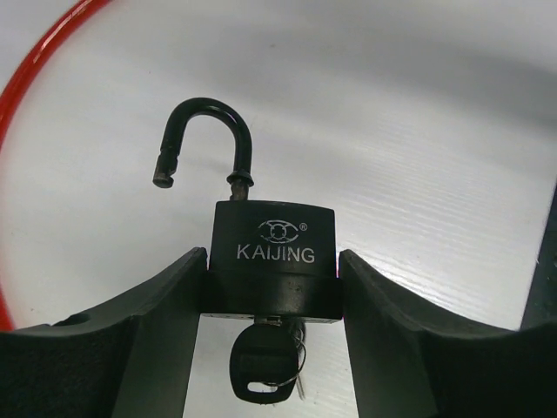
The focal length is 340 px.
Tell me how far into the scene point (x=245, y=212) sits, measured from the camera. (Unit: centimetres)
13.7 centimetres
In this image, is point (x=150, y=130) over 10 centimetres away from the camera?
Yep
Estimate depth: point (x=455, y=176). (Unit: centimetres)
26.0 centimetres
Depth reading at point (x=151, y=199) (centimetres)?
26.6 centimetres
Camera-to-point (x=399, y=267) range (centimetres)?
24.9 centimetres
